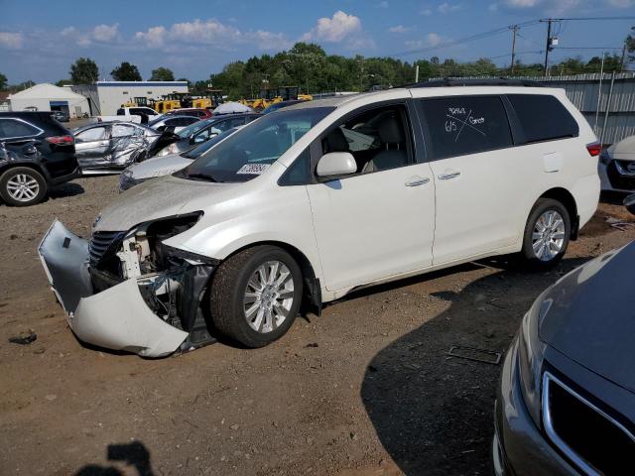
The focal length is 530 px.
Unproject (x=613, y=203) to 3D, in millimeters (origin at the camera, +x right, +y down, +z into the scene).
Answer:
(4989, -577, 8898)

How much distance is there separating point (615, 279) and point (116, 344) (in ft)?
10.0

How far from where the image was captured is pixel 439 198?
14.8ft

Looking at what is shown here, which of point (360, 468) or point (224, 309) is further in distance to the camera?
point (224, 309)

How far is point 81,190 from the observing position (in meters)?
12.3

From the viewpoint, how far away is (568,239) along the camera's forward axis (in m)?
5.62

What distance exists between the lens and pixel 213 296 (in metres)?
3.72

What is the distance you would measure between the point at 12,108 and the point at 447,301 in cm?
7417

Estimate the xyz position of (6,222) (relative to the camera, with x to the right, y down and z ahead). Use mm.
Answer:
(-5405, -267, 9180)

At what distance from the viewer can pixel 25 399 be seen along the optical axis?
11.4 feet

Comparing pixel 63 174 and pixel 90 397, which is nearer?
pixel 90 397

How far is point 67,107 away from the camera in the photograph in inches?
2837

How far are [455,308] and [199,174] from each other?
253 centimetres

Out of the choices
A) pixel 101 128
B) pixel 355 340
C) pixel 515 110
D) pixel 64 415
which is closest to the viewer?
pixel 64 415

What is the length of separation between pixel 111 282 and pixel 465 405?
2566 millimetres

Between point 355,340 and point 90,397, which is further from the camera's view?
point 355,340

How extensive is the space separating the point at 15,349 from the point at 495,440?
3654 mm

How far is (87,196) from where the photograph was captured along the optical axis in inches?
452

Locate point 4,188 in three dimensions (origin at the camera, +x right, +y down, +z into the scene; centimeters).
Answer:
(-611, -96, 1031)

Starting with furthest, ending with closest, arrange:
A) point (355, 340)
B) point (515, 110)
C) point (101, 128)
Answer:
point (101, 128), point (515, 110), point (355, 340)

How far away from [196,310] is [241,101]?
46.6 metres

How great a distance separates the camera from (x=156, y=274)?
3760 mm

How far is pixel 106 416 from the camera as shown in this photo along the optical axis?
3.27 m
